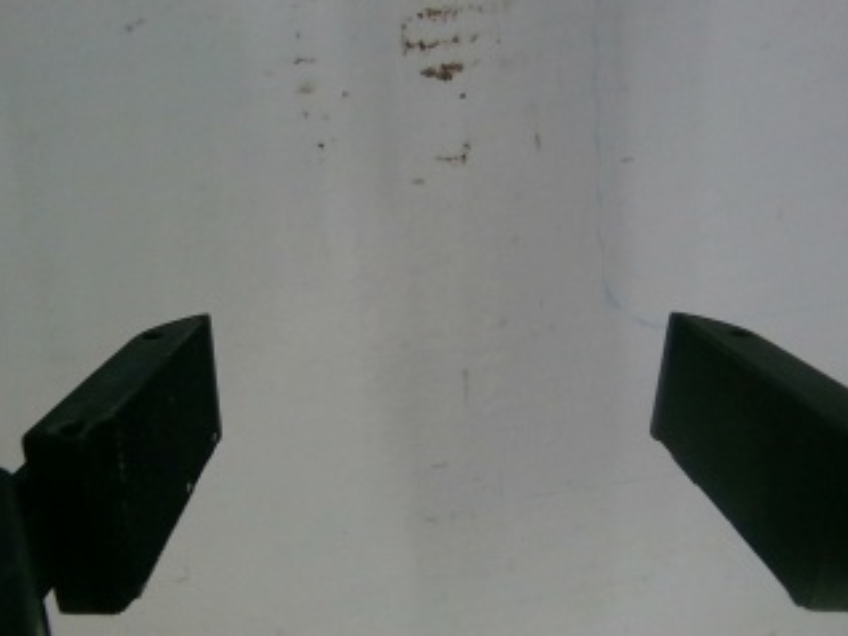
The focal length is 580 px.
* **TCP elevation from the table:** 0.130 m
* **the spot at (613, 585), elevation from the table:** 0.000 m
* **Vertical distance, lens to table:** 0.238 m
